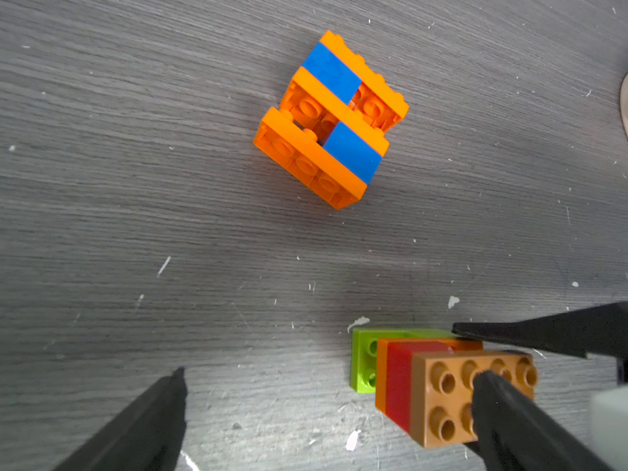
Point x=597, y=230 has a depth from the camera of 29.2 cm.
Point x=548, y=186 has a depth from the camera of 27.3 cm.
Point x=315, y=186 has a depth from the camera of 18.6 cm.
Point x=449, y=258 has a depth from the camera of 22.3 cm.
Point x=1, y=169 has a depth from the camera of 13.9 cm.
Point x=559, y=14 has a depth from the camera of 31.3 cm.
